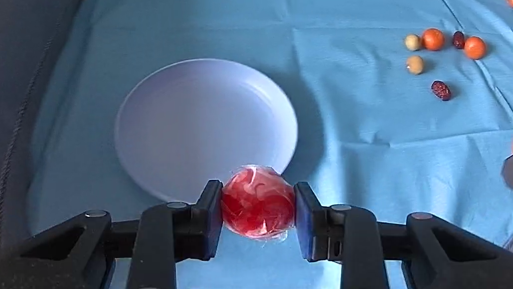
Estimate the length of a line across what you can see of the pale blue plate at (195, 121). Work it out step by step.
Real size ≈ 19.7 cm
Edge pixels: (117, 155), (288, 98)
Apparent size = √((288 − 117)² + (155 − 98)²) = 180 px
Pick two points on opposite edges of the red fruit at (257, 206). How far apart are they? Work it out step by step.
Real size ≈ 2.8 cm
Edge pixels: (257, 165), (257, 238)
Apparent size = 238 − 165 = 73 px
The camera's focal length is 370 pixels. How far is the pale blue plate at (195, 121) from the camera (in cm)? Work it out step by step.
Depth = focal length × real size / apparent size = 370 × 19.7 / 180 = 40.5 cm
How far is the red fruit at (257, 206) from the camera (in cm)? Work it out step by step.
Depth = focal length × real size / apparent size = 370 × 2.8 / 73 = 14.2 cm
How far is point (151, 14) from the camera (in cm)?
53.5
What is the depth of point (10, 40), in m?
0.347
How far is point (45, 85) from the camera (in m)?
0.419
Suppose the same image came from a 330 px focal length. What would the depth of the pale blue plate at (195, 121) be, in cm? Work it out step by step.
Depth = focal length × real size / apparent size = 330 × 19.7 / 180 = 36.1 cm
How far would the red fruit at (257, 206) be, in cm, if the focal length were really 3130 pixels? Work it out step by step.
Depth = focal length × real size / apparent size = 3130 × 2.8 / 73 = 120.1 cm
